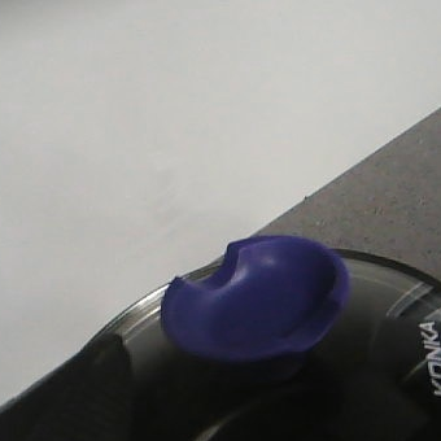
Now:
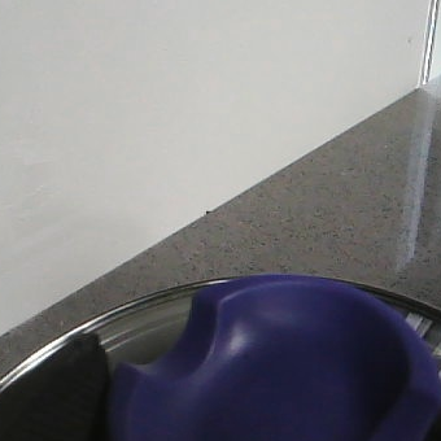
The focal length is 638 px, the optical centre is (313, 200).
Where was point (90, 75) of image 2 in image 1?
[196, 98]
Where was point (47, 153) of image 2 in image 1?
[171, 161]
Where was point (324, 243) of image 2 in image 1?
[403, 215]
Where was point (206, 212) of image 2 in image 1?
[305, 197]
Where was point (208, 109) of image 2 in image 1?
[295, 112]
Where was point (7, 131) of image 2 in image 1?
[140, 148]
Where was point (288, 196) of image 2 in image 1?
[375, 178]
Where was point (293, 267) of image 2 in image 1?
[375, 238]
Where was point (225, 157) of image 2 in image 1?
[316, 150]
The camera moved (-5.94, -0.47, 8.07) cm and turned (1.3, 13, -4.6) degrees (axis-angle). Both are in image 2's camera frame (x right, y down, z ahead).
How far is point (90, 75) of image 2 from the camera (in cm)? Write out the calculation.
Same point in image 1: (196, 98)
Lens distortion: small
With the camera's turn undone = (196, 98) rotated by (-1.3, -13, 4.6) degrees = (47, 91)
Shift in x = 47 - 90 = -43 px
Pixels from centre = 47 - 313 = -266 px
Depth = (focal length * move right - pixels from centre * move ahead) / shift = (638 * (-5.94) - (-266) * 8.07) / (-43) = (-3789.72 - (-2146.62)) / (-43) = -1643.1 / (-43) = 38.2 cm
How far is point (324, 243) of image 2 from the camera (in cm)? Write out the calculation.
Same point in image 1: (403, 215)
Lens distortion: small
With the camera's turn undone = (403, 215) rotated by (-1.3, -13, 4.6) degrees = (256, 231)
Shift in x = 256 - 324 = -68 px
Pixels from centre = 256 - 313 = -57 px
Depth = (focal length * move right - pixels from centre * move ahead) / shift = (638 * (-5.94) - (-57) * 8.07) / (-68) = (-3789.72 - (-459.99)) / (-68) = -3329.73 / (-68) = 49.0 cm
